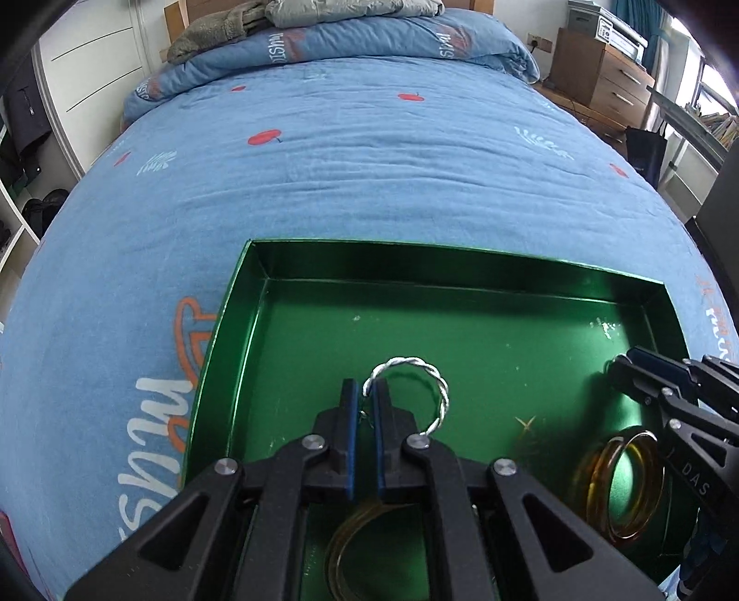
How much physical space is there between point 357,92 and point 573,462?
1.791ft

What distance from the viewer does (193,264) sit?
17.8cm

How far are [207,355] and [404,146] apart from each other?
267 mm

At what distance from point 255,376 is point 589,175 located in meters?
0.450

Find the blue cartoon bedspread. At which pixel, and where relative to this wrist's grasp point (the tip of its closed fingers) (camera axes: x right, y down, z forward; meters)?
(369, 162), offset (0.004, -0.175, 0.110)

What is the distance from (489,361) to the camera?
13.8 centimetres

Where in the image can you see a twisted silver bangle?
[439, 383]

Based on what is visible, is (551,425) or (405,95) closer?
(551,425)

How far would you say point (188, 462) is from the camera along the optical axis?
8.4cm

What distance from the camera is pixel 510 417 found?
0.123m

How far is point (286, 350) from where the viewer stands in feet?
0.473

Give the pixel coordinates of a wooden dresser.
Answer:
(600, 74)

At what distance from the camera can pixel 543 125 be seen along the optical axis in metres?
0.359

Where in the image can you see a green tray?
[276, 273]

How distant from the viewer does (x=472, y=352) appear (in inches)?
5.56

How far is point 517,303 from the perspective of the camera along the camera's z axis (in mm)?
154

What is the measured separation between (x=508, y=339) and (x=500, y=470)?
0.325ft

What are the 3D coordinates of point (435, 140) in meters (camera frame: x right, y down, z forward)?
(0.078, -0.193, 0.272)

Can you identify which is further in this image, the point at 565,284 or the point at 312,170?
the point at 312,170

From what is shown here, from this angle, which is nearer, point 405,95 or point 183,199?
point 183,199

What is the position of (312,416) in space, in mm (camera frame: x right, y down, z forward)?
(-25, 50, 127)
